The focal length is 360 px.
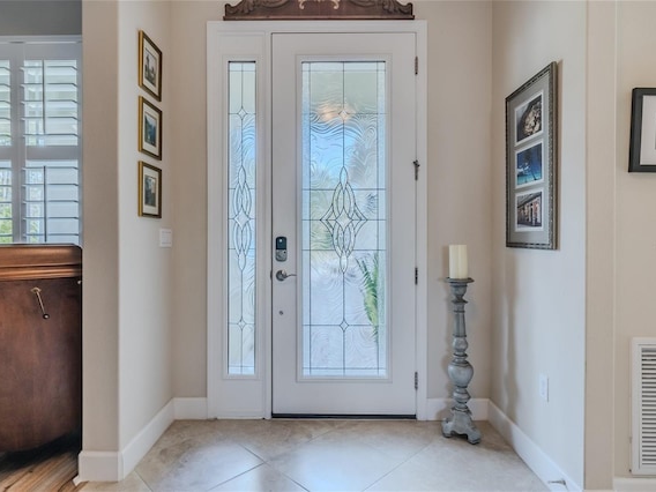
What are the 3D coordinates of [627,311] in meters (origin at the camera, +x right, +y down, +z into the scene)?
(1.27, 0.28, 1.53)

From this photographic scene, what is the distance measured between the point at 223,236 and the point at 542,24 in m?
2.06

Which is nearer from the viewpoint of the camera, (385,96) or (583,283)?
(583,283)

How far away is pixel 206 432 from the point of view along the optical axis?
84.1 inches

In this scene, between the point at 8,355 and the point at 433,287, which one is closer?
the point at 8,355

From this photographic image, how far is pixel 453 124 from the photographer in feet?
7.53

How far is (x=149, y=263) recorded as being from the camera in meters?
2.00

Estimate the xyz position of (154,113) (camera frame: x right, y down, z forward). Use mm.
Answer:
(-994, -757, 2067)

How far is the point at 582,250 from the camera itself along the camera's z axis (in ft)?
4.85

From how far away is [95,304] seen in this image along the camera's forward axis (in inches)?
66.5

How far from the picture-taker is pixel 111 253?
1.69 m

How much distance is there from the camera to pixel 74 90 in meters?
2.33

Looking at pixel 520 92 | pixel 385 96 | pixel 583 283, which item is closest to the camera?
pixel 583 283

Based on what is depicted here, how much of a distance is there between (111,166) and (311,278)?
1.24m

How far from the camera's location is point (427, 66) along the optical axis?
2.29 m

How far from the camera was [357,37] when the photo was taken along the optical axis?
2.29 m

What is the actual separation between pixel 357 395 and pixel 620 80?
2.11 m

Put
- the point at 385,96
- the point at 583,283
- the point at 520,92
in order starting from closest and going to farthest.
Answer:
the point at 583,283 < the point at 520,92 < the point at 385,96

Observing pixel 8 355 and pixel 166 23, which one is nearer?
pixel 8 355

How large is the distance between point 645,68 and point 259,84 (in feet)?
6.41

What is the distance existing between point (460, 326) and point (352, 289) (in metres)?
0.67

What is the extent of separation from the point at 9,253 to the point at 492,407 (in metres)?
2.74

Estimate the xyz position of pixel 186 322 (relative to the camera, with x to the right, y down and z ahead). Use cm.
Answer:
(-91, 49, 232)
